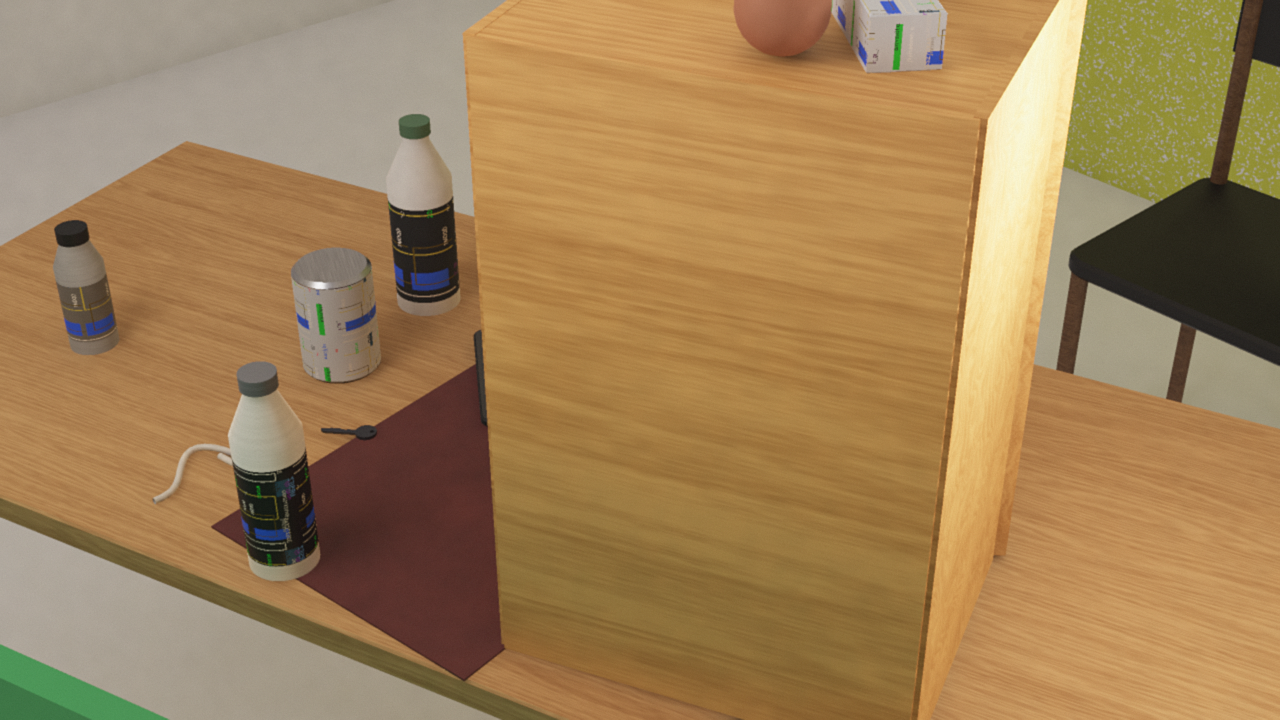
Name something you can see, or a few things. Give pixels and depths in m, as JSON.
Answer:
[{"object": "key", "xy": [358, 432], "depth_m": 1.512}, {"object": "can", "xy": [336, 315], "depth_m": 1.544}]

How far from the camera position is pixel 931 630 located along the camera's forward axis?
1123 millimetres

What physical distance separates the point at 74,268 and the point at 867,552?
2.837 feet

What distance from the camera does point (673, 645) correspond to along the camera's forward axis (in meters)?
1.21

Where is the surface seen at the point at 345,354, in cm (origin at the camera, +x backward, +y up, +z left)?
(-156.8, 0.5, 27.4)

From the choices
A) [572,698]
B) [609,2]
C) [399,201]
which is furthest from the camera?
[399,201]

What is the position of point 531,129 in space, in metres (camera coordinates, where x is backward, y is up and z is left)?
(-1.028, 0.141, 0.066)

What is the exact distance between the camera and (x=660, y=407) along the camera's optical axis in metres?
1.10

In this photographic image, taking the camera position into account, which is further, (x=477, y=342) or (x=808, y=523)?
(x=477, y=342)

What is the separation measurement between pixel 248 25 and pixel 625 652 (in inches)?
141.66

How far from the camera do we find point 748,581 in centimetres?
114.5

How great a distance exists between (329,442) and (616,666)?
40.4 centimetres

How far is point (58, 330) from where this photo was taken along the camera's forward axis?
167.1 cm

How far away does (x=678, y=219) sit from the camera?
3.341 ft

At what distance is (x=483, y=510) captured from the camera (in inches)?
55.95

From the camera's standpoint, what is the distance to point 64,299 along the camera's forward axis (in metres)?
1.60

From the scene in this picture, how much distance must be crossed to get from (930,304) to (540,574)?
391 millimetres

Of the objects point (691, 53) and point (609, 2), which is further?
point (609, 2)
